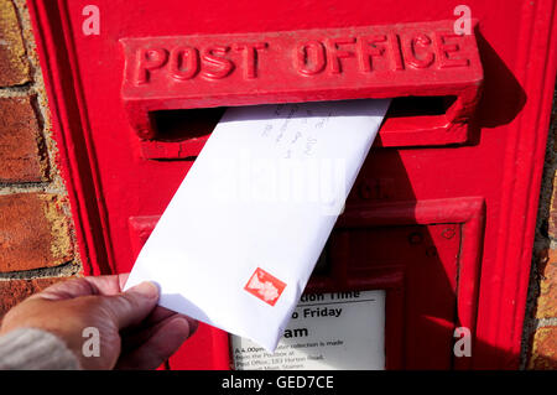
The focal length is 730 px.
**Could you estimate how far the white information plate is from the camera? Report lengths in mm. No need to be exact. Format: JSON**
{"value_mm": 575}

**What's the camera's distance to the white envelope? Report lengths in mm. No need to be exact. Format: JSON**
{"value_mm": 456}

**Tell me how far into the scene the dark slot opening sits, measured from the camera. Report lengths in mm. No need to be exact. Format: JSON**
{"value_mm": 496}

